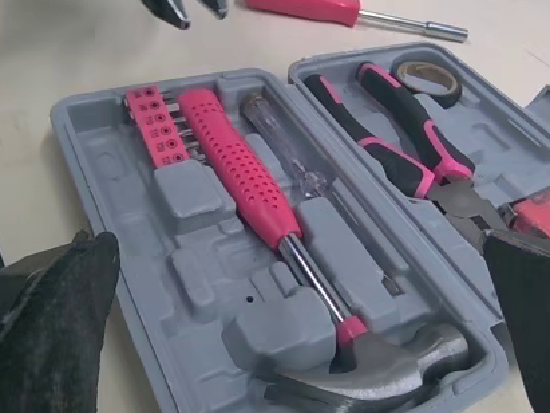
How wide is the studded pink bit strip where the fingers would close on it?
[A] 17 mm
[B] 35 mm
[A] 17 mm
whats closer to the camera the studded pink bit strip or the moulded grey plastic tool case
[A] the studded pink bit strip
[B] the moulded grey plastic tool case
[B] the moulded grey plastic tool case
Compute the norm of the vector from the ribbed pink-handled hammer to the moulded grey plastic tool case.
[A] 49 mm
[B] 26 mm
[A] 49 mm
